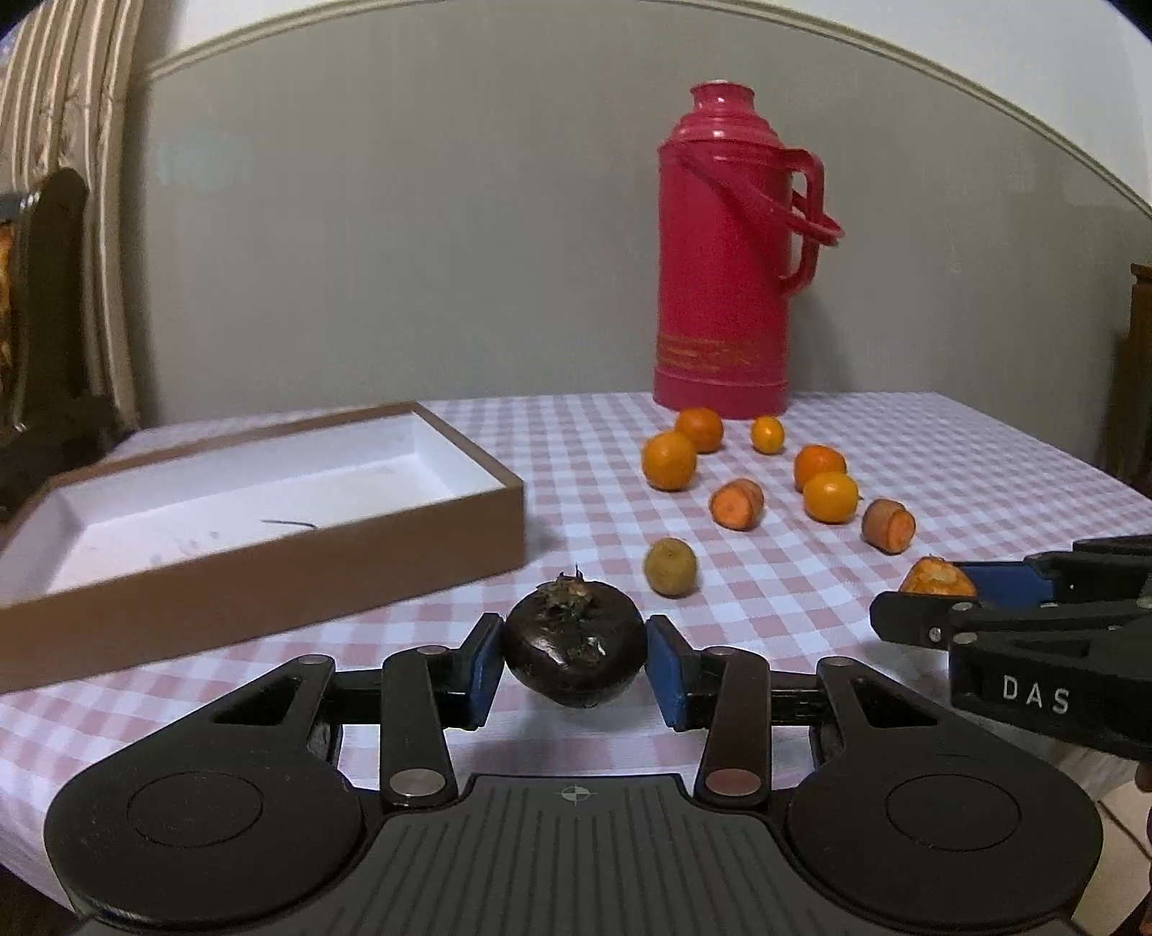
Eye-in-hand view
Would you mind estimating how wide the dark fruit is? -> ~3.7 cm
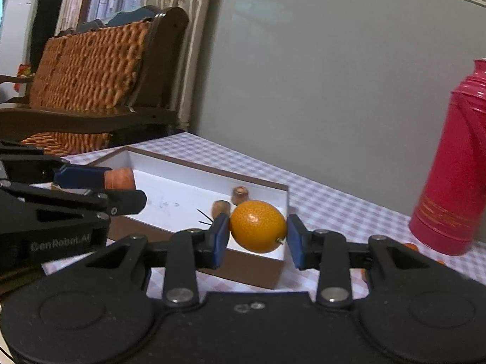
Would you mind estimating how wide the small orange citrus seen at (257,226) is? -> ~3.2 cm
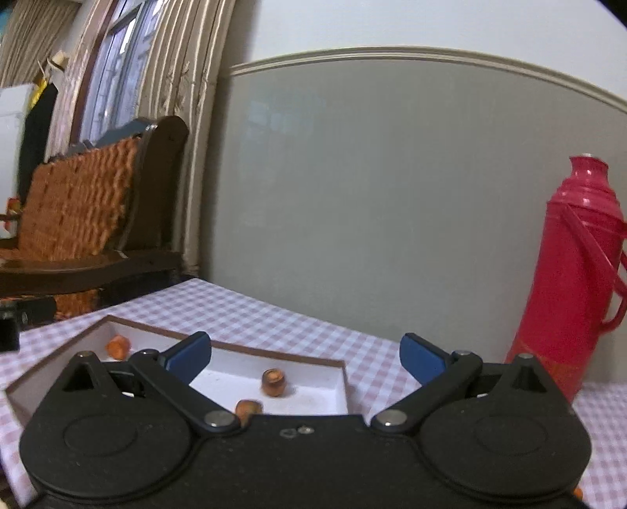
Would you mind estimating how wide the brownish fruit seen at (273,379) is? -> ~2.8 cm
